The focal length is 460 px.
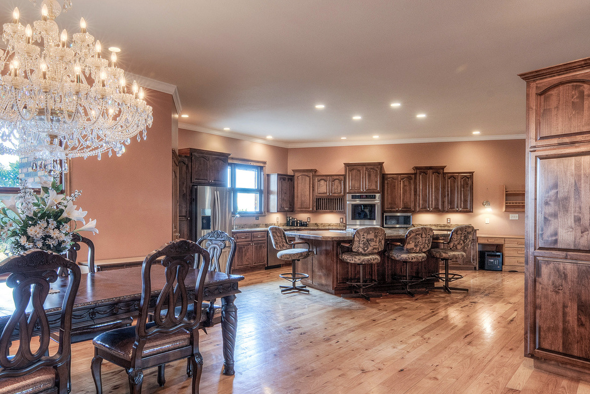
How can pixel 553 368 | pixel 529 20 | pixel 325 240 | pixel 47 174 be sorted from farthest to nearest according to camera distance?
pixel 325 240, pixel 529 20, pixel 553 368, pixel 47 174

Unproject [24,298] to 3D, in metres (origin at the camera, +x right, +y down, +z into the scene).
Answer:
(-1.16, 0.43, 1.74)

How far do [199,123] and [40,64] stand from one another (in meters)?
6.18

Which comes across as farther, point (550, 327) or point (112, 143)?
point (550, 327)

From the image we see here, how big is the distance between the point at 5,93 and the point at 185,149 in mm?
6255

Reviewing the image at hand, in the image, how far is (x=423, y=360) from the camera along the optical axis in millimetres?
4004

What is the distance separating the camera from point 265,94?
6846 mm

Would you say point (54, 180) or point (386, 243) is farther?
point (386, 243)

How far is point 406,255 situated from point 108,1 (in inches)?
210

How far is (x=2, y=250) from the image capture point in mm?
3583

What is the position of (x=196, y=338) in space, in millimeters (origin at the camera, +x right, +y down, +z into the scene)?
(-645, 909, 2772)

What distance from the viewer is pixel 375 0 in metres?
3.95

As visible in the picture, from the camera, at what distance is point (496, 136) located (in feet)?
35.6

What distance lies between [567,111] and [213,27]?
9.43 feet

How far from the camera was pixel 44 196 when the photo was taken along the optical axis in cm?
255

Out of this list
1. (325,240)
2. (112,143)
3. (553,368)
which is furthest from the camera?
(325,240)

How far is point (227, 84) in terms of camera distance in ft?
20.2

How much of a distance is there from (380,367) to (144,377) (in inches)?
74.3

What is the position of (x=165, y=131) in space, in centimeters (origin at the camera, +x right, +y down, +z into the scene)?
(-169, -79, 571)

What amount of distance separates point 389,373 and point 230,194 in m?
6.57

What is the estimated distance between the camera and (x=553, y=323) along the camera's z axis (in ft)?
12.8

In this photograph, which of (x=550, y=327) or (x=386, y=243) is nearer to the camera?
(x=550, y=327)

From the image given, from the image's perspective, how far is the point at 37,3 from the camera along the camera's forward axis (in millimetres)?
3408
